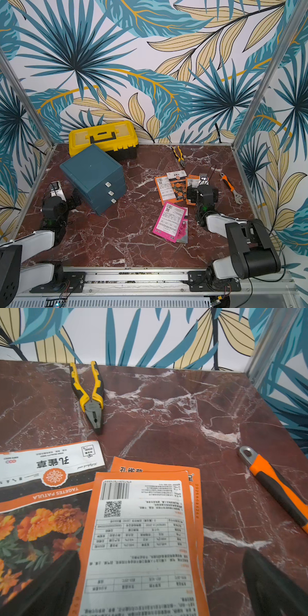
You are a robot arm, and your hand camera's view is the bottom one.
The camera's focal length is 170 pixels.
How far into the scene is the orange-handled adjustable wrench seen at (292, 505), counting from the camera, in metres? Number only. 0.204
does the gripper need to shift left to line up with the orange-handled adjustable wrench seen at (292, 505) No
